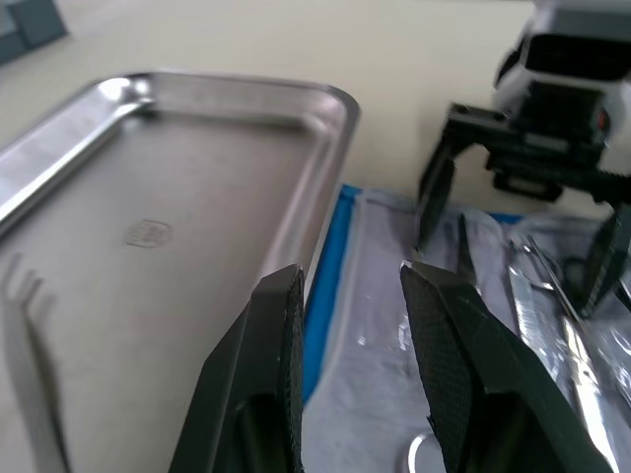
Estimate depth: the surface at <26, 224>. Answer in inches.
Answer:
The camera is 8.7 inches from the surface at <26, 224>.
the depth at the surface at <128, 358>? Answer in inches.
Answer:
I'd say 6.4 inches.
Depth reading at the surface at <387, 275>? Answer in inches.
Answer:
The surface at <387, 275> sits about 7.2 inches away.
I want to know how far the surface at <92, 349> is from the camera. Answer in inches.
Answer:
It's about 6.5 inches away.
